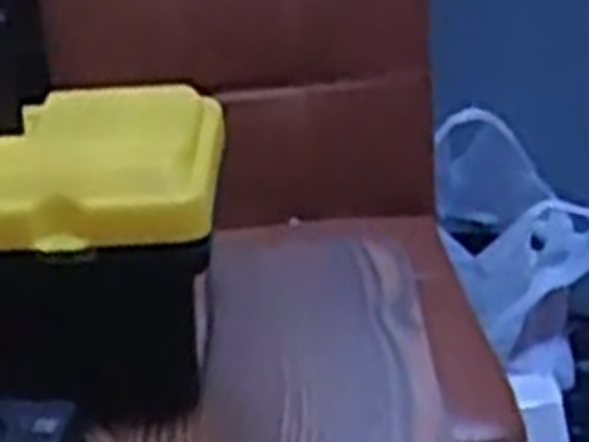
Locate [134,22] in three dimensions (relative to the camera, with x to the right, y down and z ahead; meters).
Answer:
(-0.167, -0.206, 1.452)

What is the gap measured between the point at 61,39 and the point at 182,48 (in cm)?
17.3

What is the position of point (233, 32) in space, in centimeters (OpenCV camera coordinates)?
(-6.2, -19.1, 140.7)

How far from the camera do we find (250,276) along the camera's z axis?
756mm

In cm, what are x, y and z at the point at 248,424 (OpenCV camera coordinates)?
(-2.2, 9.6, 64.1)

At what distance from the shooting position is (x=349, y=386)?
672 mm

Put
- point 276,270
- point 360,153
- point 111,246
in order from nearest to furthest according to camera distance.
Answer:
point 111,246 → point 276,270 → point 360,153

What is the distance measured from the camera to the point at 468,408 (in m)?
1.152

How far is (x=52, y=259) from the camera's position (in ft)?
1.977

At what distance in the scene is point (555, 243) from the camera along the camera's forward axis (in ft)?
5.499

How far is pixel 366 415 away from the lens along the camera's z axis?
646 millimetres

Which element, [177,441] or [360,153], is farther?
[360,153]

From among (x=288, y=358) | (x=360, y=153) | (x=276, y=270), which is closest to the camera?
(x=288, y=358)

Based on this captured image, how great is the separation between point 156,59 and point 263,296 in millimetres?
799

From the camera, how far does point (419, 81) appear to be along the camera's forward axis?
4.391 feet

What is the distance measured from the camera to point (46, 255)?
1.967 feet

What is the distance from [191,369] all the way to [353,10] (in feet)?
2.503

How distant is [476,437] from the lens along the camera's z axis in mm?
1132

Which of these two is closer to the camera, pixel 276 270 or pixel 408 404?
pixel 408 404

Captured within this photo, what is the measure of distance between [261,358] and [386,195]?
85.4cm

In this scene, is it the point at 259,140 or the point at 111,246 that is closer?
the point at 111,246

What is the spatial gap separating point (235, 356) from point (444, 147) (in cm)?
109.7

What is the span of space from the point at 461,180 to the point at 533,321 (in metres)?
0.263
